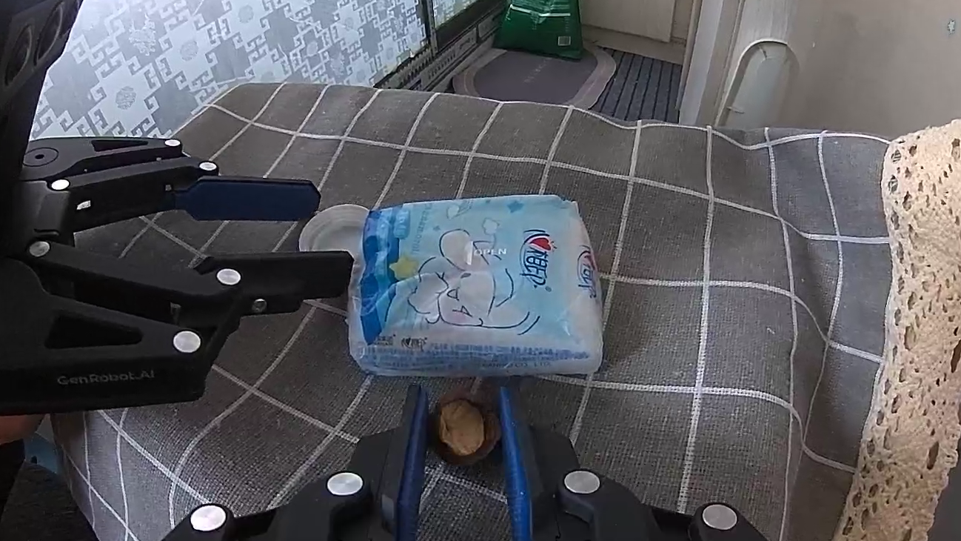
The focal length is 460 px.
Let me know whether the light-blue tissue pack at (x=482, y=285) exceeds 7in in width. no
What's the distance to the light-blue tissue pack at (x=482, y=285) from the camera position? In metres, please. 0.128m
